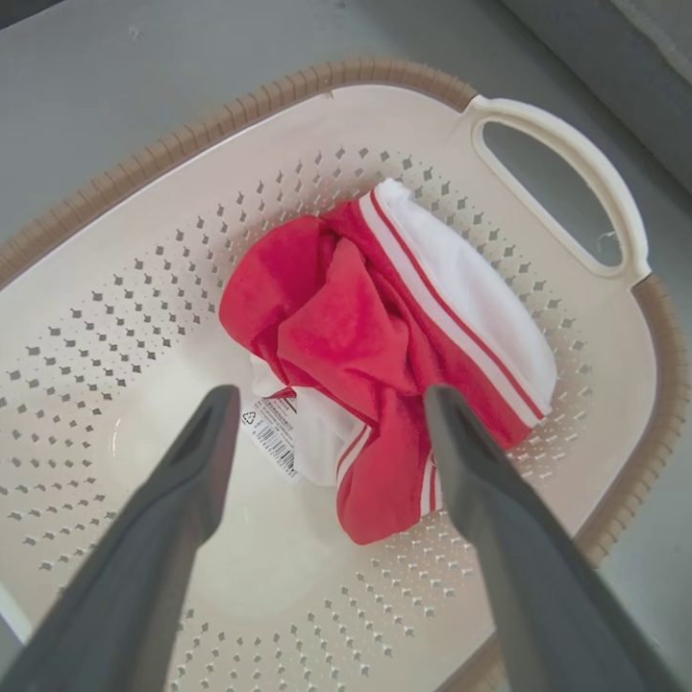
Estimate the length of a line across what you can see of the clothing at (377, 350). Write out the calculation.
Physical size ≈ 15.0 cm
Edge pixels: (297, 415), (487, 263)
Size in pixels = √((487 − 297)² + (415 − 263)²) = 243 px
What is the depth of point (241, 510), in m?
0.284
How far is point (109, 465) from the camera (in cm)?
27.2
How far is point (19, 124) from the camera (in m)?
0.338
